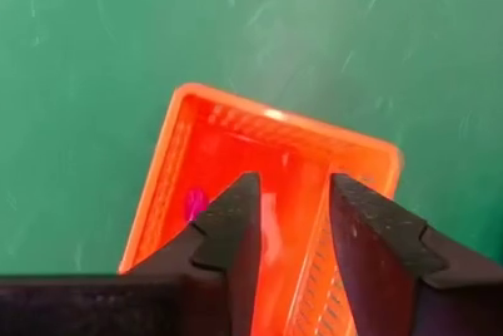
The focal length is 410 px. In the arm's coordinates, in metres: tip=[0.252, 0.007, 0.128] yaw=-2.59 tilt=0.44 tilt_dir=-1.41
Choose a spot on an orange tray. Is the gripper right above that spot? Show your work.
Orange tray: at (227, 136)
Where the gripper would land: (240, 164)
Error right in the image ≈ -0.008 m
Error up in the image ≈ 0.017 m
Image right, in the arm's axes = (cos(yaw), sin(yaw)) = (cos(-2.59), sin(-2.59)) = (-0.852, -0.524)
Image up, in the arm's axes = (-sin(yaw), cos(yaw)) = (0.524, -0.852)
Move = error right × image right + error up × image up = -0.008 × (-0.852, -0.524) + 0.017 × (0.524, -0.852) = (0.016, -0.010) m
Goal = tip + move = (0.252, 0.007) + (0.016, -0.010) = (0.268, -0.003) m
Distance to move = √(0.016² + (-0.010)²) = 0.019 m
Lined up (within 0.02 m)? 0.019 < 0.02, so yes
